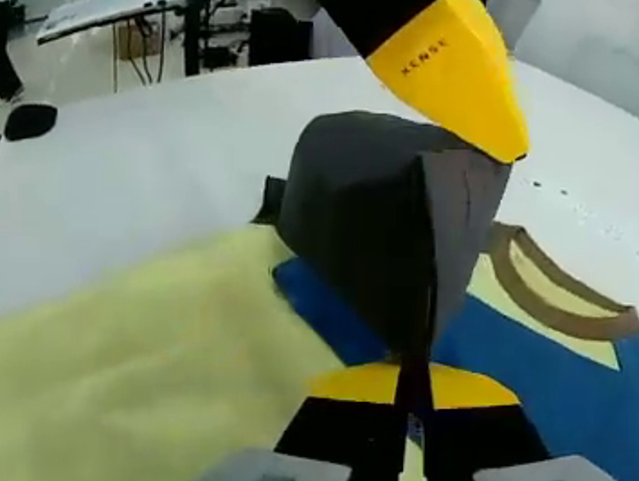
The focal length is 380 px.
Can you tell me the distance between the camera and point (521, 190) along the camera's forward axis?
1.146ft

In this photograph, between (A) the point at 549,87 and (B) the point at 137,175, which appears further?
(A) the point at 549,87

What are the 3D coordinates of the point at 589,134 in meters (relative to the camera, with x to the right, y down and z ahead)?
(0.443, -0.170, 0.495)

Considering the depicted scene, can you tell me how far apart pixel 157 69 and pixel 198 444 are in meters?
3.46

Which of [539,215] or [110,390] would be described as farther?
[539,215]

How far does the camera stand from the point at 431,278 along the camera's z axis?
0.339 ft

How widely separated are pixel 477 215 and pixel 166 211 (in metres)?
0.27

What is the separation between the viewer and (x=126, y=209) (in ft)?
0.99

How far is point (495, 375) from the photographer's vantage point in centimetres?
19.3

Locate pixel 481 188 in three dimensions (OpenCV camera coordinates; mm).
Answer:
(49, -15, 106)

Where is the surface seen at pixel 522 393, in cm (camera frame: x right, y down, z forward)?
(10.9, 9.2, 18.2)

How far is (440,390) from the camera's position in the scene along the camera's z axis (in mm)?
90

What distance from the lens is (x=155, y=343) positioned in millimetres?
209

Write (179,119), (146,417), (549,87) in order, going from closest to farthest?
1. (146,417)
2. (179,119)
3. (549,87)

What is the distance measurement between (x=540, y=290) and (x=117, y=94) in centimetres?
60.7

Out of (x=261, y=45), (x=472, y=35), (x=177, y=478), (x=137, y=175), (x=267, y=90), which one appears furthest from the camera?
(x=261, y=45)

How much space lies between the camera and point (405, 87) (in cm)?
8.3

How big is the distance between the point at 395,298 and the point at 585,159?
469 mm

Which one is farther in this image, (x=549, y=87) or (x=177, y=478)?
(x=549, y=87)

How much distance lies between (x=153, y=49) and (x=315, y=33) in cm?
212.5

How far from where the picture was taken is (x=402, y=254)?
11.0 cm

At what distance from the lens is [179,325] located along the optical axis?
8.68 inches

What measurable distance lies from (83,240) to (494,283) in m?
0.32
